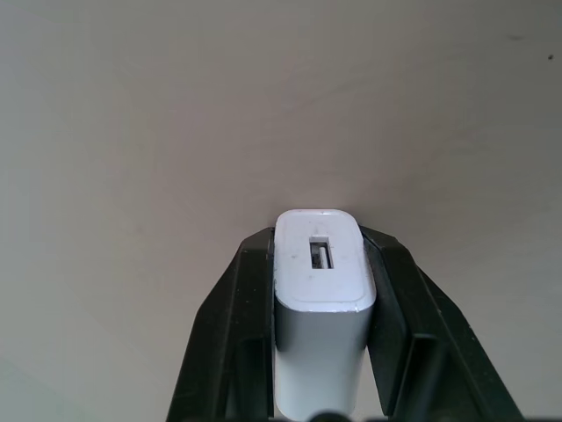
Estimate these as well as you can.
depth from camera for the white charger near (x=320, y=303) Roughly 0.074 m from the viewpoint.
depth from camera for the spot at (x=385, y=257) Roughly 0.078 m from the viewpoint.
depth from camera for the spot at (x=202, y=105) Roughly 0.085 m from the viewpoint.
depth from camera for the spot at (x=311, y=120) Roughly 0.085 m from the viewpoint.
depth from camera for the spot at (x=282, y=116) Roughly 0.085 m from the viewpoint.
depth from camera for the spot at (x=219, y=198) Roughly 0.100 m from the viewpoint.
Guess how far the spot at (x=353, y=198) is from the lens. Its depth is about 0.097 m.
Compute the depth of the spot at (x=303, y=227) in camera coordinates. The camera is 0.093 m from the spot at (x=303, y=227).
